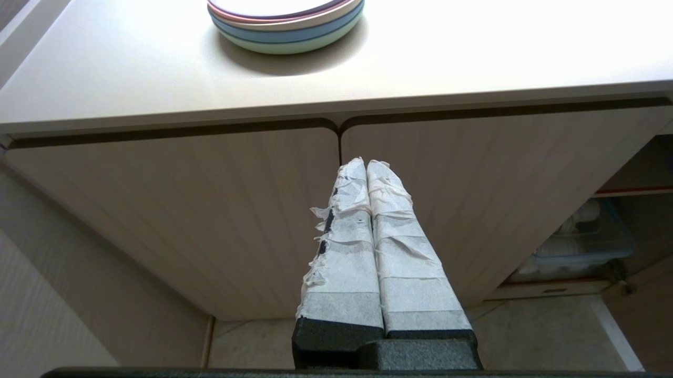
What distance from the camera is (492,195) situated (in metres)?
0.55

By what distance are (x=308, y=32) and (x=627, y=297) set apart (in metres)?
1.17

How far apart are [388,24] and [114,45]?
37.2 cm

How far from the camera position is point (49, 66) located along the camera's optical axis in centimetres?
44.0

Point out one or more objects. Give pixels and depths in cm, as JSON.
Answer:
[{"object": "closed cupboard doors", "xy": [211, 210], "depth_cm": 54.7}]

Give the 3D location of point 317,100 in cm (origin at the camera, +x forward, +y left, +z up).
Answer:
(37.5, 2.1, 10.2)

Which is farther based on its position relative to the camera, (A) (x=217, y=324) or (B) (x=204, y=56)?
(A) (x=217, y=324)

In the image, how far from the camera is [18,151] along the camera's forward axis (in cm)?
42.7

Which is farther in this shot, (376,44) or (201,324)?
(201,324)

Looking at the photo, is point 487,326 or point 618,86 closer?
point 618,86

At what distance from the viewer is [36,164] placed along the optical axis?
0.45 m

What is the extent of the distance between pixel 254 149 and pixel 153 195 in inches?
7.66

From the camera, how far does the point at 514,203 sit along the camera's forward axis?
1.869ft

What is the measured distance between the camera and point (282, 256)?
0.71 meters

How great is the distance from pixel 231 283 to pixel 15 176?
0.47 metres

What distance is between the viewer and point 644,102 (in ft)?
1.31

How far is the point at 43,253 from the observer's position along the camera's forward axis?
21.87 inches

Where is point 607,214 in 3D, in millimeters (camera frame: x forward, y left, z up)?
(978, -781, -63)
